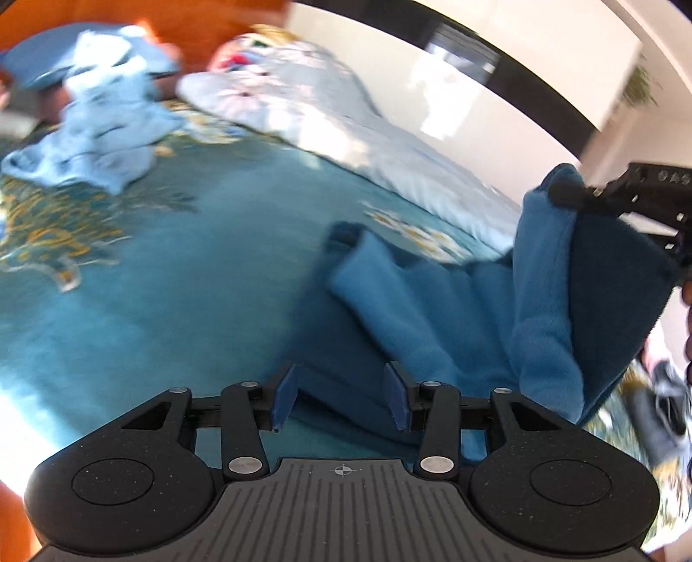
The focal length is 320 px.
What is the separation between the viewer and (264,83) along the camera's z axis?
0.772 m

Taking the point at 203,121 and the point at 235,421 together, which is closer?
the point at 235,421

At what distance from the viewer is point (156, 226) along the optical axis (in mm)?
266

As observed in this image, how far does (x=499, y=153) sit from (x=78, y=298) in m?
2.137

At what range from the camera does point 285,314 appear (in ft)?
0.856

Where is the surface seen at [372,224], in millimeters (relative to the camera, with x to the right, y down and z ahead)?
(46, -114, 504)

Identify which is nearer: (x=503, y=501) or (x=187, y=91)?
(x=503, y=501)

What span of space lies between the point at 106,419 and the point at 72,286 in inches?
4.24

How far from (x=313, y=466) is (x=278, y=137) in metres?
0.707

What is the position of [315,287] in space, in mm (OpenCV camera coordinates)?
(-25, -8, 300)

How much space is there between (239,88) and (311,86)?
1.208ft

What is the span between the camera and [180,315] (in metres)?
0.208

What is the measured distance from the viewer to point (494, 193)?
137.7 centimetres

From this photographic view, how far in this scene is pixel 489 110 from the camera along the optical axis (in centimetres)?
158.2

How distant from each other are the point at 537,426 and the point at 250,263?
0.873ft

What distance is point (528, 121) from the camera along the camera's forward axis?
1.559 m

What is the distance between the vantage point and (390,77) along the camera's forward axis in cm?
156.9

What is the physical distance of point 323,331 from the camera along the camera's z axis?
0.841ft

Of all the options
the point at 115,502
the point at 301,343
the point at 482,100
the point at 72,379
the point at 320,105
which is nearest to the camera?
the point at 115,502

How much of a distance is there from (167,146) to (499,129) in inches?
75.23

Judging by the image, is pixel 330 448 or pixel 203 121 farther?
pixel 203 121

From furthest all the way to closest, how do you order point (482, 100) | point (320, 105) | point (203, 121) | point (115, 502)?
1. point (482, 100)
2. point (320, 105)
3. point (203, 121)
4. point (115, 502)

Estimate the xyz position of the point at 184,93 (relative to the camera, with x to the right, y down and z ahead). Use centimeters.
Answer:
(-38.4, -49.1, 59.7)
